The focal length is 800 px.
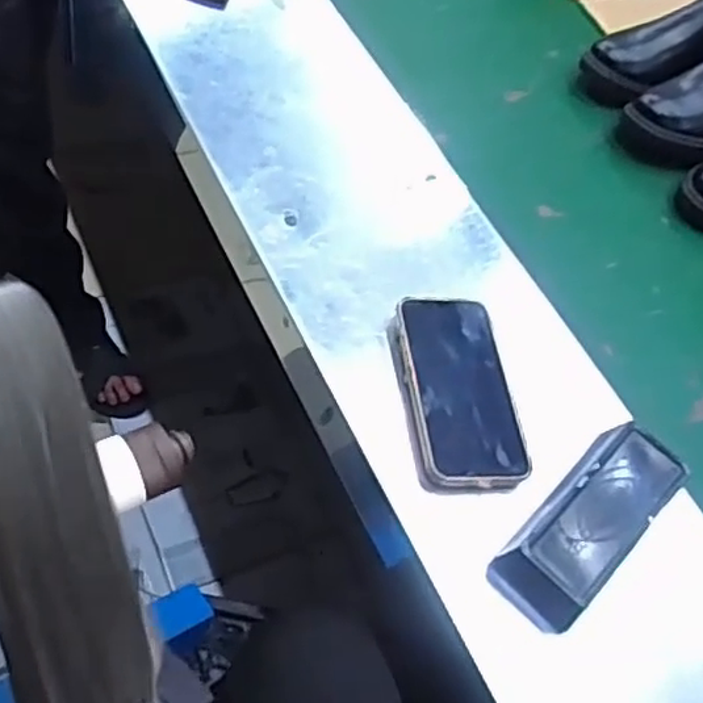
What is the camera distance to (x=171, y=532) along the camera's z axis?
1291mm

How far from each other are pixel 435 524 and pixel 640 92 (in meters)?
0.56

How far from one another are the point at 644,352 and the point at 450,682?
35.6 cm

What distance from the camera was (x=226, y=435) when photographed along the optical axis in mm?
1450

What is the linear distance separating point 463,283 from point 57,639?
48.3cm

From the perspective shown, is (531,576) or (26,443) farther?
(531,576)

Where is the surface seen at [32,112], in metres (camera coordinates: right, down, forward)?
(-0.439, -0.330, 1.054)

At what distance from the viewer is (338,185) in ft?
2.49

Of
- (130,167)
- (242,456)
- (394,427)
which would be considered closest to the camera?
(394,427)

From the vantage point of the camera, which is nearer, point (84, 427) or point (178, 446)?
point (84, 427)

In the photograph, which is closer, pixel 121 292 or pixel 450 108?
pixel 450 108

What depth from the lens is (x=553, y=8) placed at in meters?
1.05

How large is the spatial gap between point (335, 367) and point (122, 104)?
3.870ft

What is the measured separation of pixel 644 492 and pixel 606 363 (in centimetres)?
20.5

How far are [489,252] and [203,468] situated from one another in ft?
2.56

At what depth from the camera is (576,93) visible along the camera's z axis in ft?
3.11

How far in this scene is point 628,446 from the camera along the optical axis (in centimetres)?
59.6

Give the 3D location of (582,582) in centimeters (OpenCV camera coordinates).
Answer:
(15.0, 15.3, 54.6)

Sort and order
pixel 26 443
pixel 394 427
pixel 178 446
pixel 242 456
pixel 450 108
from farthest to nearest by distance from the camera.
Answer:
pixel 242 456 > pixel 450 108 > pixel 394 427 > pixel 178 446 > pixel 26 443

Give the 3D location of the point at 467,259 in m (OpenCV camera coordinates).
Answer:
(0.101, -0.082, 0.734)

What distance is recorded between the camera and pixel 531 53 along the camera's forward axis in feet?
3.23

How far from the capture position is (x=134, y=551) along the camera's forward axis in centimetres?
124.8

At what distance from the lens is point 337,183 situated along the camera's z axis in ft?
2.50
